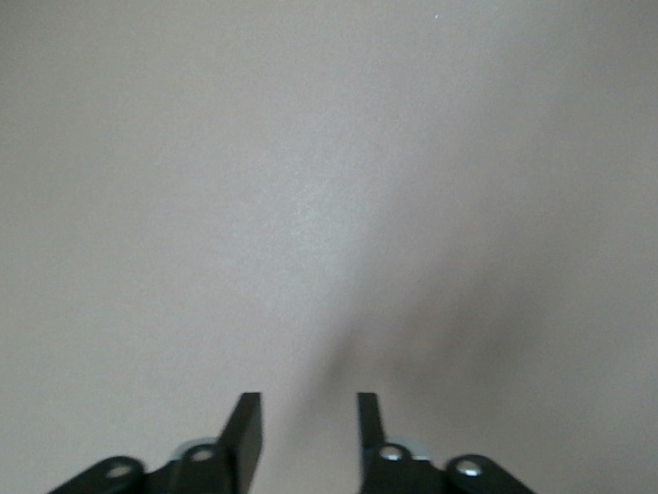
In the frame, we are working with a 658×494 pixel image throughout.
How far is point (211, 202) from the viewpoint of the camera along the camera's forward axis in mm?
271

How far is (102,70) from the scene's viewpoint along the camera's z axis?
279 mm

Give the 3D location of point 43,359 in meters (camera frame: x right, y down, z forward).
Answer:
(-0.179, 0.070, 0.279)

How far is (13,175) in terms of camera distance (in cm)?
28.3

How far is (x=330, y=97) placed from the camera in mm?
266

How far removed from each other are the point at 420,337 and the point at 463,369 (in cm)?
3.1

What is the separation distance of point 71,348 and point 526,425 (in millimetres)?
278

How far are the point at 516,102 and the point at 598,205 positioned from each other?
0.07 meters

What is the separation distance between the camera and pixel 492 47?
258 millimetres

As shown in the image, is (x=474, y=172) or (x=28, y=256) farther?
(x=28, y=256)

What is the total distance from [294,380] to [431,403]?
0.266 ft

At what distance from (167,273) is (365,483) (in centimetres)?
20.5

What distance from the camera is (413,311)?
259mm

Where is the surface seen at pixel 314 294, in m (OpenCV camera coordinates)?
(-0.009, 0.028, 0.265)

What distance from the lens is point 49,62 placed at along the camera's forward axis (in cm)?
28.2

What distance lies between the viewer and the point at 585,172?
0.25m

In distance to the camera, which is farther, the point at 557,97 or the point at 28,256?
the point at 28,256

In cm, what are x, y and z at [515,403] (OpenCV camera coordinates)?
(10.7, 9.0, 25.3)

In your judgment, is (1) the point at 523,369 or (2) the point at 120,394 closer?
(1) the point at 523,369

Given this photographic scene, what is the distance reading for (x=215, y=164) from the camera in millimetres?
272

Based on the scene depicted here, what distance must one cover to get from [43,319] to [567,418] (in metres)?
0.32
